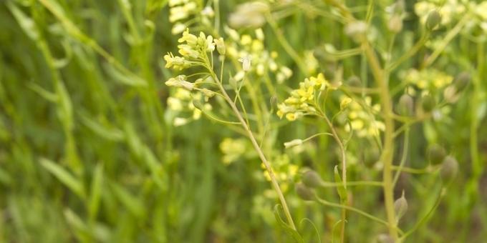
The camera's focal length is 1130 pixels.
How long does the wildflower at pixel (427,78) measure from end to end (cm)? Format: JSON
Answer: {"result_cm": 2.1}
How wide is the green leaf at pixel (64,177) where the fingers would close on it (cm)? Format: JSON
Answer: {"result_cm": 0.6}
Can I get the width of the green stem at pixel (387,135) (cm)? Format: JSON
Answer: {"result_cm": 0.3}
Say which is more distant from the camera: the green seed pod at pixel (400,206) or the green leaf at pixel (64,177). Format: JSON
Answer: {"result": "green leaf"}
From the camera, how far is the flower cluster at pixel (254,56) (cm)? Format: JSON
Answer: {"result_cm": 43.3}
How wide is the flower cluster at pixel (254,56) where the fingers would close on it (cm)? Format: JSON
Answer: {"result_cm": 2.1}
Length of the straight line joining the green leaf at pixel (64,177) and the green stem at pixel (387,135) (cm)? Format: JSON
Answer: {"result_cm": 21.1}
